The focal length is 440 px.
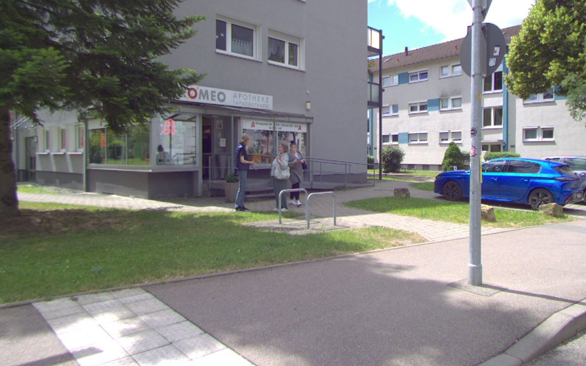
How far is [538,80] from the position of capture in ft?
78.3

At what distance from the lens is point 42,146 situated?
2026 cm

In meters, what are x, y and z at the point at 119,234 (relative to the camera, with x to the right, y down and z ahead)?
(-2.77, 0.78, 7.23)

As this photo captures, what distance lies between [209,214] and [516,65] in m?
22.5

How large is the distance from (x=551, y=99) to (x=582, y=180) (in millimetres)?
19703

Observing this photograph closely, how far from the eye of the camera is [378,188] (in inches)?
655

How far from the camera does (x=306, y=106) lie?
18006mm

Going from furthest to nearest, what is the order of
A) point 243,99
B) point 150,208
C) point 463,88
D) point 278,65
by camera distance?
point 463,88 → point 278,65 → point 243,99 → point 150,208

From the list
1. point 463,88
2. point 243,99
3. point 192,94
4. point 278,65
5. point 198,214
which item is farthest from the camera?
point 463,88

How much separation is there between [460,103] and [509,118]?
181 inches

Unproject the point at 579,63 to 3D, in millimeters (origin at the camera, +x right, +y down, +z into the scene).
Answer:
(13871, -5586, 20449)

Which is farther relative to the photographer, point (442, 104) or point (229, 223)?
point (442, 104)

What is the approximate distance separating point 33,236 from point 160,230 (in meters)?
1.90

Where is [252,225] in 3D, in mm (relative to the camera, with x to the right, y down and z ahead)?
(-762, 770, 8491)

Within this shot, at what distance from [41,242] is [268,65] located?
11.4 meters

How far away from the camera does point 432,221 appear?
941 cm

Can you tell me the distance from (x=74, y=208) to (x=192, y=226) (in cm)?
439

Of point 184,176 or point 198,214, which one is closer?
point 198,214

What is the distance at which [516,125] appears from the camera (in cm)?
3077

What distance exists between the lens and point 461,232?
26.6 feet

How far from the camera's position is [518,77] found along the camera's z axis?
993 inches

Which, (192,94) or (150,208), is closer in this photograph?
(150,208)

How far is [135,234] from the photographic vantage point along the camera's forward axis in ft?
24.0
